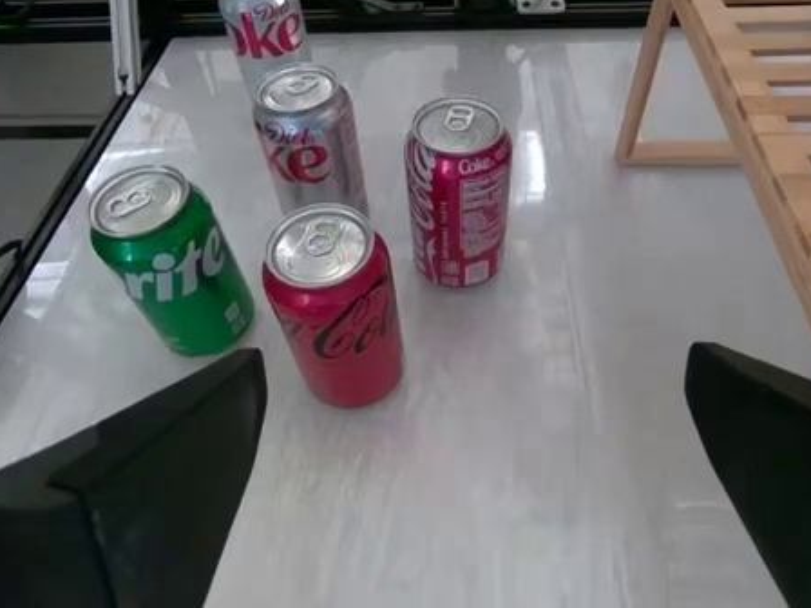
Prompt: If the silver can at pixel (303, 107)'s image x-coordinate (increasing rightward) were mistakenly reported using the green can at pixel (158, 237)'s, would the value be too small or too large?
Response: too small

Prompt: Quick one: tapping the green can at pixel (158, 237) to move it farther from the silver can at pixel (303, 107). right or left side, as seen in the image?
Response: right

